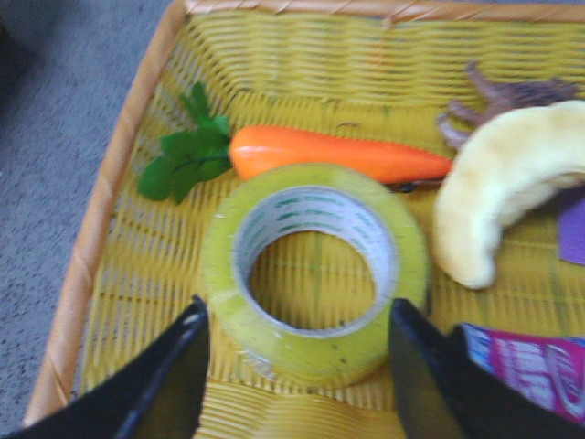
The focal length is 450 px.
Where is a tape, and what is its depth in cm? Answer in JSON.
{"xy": [320, 197], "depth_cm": 25.0}
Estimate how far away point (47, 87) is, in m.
0.367
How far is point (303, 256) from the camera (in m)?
0.276
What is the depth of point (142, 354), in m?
0.090
